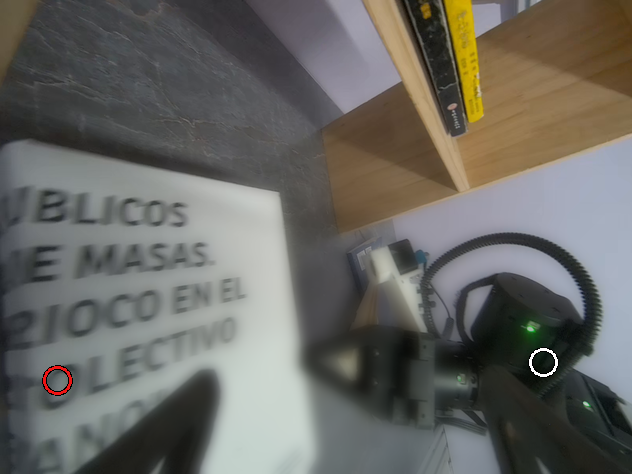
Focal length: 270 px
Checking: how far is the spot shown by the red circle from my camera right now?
14.5 cm

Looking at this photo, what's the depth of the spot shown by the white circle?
18.9 cm

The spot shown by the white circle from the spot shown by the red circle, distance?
30.5 cm

